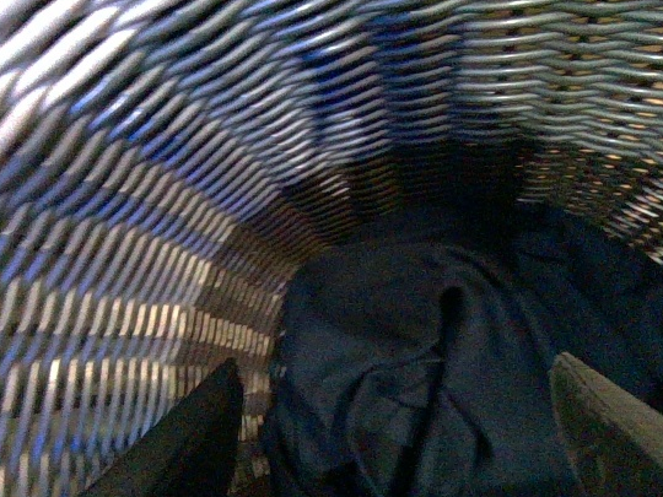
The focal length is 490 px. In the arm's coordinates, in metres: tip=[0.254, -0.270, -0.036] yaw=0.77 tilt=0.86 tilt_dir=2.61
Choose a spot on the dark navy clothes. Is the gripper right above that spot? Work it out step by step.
Dark navy clothes: at (468, 376)
Spot straight below the gripper: (447, 390)
Gap right in the picture ≈ 0.010 m
Gap up in the picture ≈ 0.007 m
Picture right, in the arm's axes = (cos(yaw), sin(yaw)) = (cos(0.77), sin(0.77)) = (0.718, 0.696)
Picture up, in the arm's axes = (-sin(yaw), cos(yaw)) = (-0.696, 0.718)
Move = gap right · picture right + gap up · picture up = 0.010 · (0.718, 0.696) + 0.007 · (-0.696, 0.718) = (0.002, 0.012) m
Goal = tip + move = (0.254, -0.270) + (0.002, 0.012) = (0.256, -0.258) m
Distance to move = √(0.002² + 0.012²) = 0.012 m
Lined up (within 0.02 m)? 0.012 < 0.02, so yes
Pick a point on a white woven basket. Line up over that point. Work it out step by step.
White woven basket: at (138, 203)
Spot straight below the gripper: (447, 390)
Gap right in the picture ≈ -0.114 m
Gap up in the picture ≈ 0.070 m
Picture right, in the arm's axes = (cos(yaw), sin(yaw)) = (cos(0.77), sin(0.77)) = (0.718, 0.696)
Picture up, in the arm's axes = (-sin(yaw), cos(yaw)) = (-0.696, 0.718)
Move = gap right · picture right + gap up · picture up = -0.114 · (0.718, 0.696) + 0.070 · (-0.696, 0.718) = (-0.131, -0.029) m
Goal = tip + move = (0.254, -0.270) + (-0.131, -0.029) = (0.123, -0.299) m
Distance to move = √((-0.131)² + (-0.029)²) = 0.134 m
Lined up before moving (within 0.02 m)? 0.134 ≥ 0.02, so no
